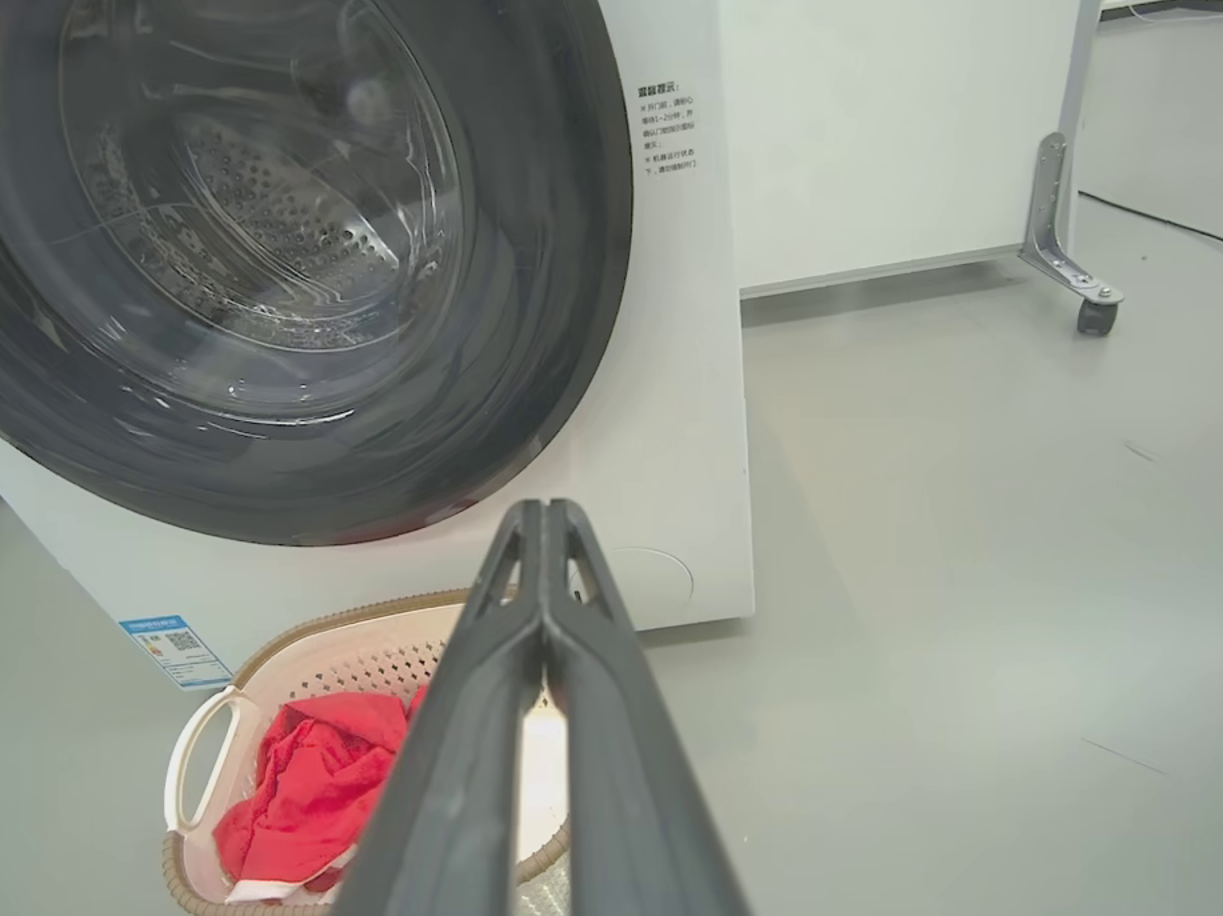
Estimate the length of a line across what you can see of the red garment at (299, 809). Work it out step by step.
Real size: about 14.8 cm
Edge pixels: (262, 879), (360, 694)
Apparent size = sqrt((360 - 262)^2 + (879 - 694)^2) = 209 px
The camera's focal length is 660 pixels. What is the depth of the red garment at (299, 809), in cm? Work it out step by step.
Depth = focal length * real size / apparent size = 660 * 14.8 / 209 = 46.7 cm
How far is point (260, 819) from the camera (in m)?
0.455
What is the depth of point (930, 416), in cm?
84.8
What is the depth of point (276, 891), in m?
0.421
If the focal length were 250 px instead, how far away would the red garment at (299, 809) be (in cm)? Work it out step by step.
Depth = focal length * real size / apparent size = 250 * 14.8 / 209 = 17.7 cm
